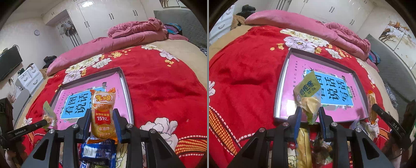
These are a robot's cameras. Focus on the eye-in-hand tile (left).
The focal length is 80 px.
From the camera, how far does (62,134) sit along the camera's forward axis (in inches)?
2.66

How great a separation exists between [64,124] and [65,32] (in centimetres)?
356.7

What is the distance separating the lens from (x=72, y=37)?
2.542 metres

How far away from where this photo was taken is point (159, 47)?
408 millimetres

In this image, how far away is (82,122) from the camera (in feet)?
0.285

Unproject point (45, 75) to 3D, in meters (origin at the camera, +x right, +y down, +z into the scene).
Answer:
(-1.218, -0.331, 1.374)

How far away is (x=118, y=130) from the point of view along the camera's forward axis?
77 millimetres

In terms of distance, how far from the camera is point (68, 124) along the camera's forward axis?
0.700 ft

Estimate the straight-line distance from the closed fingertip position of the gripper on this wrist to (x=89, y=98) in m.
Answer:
0.141

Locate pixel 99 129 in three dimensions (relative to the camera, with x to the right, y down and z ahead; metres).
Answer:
(-0.004, 0.054, 0.102)

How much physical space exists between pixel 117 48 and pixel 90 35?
7.008ft

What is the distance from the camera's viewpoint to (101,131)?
10.0 centimetres

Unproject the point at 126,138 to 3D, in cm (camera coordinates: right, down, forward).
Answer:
(2.3, 4.7, 6.6)

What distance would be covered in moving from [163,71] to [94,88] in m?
0.261

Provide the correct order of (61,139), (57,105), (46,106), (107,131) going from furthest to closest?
1. (57,105)
2. (46,106)
3. (107,131)
4. (61,139)

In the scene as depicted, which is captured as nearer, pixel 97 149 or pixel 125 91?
pixel 97 149

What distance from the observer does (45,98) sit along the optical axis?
15.31 inches

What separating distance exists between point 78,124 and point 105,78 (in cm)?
24.7

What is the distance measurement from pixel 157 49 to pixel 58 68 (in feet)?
2.691

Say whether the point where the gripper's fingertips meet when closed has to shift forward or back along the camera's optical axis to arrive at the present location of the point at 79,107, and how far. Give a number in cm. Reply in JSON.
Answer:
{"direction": "forward", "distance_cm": 12.1}

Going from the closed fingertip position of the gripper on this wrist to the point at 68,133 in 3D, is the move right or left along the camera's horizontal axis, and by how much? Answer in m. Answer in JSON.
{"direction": "left", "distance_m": 0.034}

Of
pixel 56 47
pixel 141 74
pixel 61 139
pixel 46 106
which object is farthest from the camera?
pixel 56 47

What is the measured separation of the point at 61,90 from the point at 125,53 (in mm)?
405

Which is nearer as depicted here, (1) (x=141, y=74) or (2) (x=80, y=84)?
(1) (x=141, y=74)

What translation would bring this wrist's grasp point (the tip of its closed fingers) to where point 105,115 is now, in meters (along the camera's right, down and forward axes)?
(0.003, 0.000, -0.018)

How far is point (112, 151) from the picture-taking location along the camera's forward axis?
4.55 inches

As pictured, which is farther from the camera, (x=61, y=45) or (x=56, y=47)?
(x=61, y=45)
